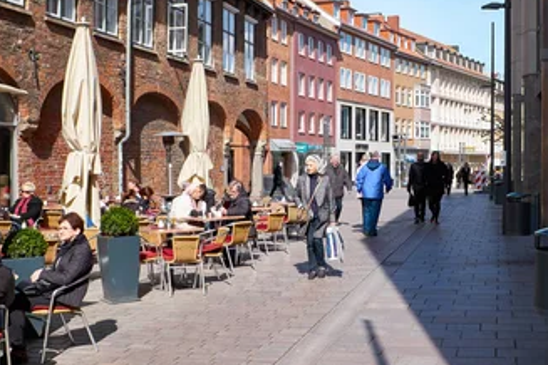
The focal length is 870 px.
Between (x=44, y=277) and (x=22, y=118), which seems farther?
(x=22, y=118)

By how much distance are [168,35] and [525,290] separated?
16550 millimetres

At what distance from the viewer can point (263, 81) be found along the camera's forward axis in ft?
112

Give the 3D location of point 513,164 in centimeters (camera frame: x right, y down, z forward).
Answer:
(814, -60, 2943)

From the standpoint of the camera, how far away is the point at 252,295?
10.9 meters

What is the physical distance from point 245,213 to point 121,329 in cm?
572

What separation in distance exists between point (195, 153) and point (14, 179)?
3.81 metres

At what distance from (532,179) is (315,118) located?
3588 cm

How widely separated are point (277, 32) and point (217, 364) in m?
45.3

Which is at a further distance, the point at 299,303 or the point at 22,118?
the point at 22,118

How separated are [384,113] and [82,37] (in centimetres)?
6120

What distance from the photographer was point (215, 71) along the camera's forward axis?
29037mm

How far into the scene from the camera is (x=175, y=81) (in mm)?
25407

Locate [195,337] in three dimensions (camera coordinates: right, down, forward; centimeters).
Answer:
(-75, 148, 837)

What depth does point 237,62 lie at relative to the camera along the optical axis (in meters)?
31.3

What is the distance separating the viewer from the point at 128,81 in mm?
22330

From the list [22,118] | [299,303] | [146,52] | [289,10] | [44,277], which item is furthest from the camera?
[289,10]

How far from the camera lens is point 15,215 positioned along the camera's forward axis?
1477 centimetres

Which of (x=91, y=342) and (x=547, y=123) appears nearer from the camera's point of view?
(x=91, y=342)

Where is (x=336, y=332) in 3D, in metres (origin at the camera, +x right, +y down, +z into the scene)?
(0.60, 1.46, 8.49)

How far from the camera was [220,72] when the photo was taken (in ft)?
96.8

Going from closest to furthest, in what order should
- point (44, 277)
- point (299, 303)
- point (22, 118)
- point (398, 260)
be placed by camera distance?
1. point (44, 277)
2. point (299, 303)
3. point (398, 260)
4. point (22, 118)

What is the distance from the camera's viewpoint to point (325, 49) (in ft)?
195
